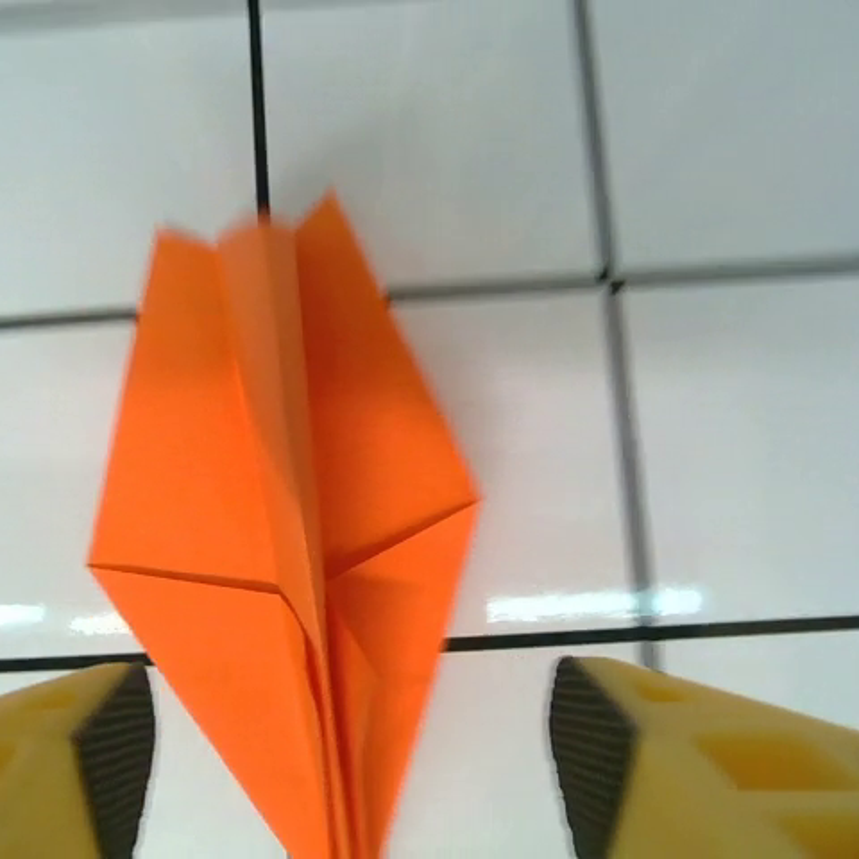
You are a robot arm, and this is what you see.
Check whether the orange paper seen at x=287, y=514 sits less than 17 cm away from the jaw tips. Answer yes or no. Yes
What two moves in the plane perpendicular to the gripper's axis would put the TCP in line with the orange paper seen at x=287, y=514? Left by 1.5 cm; down by 2.6 cm
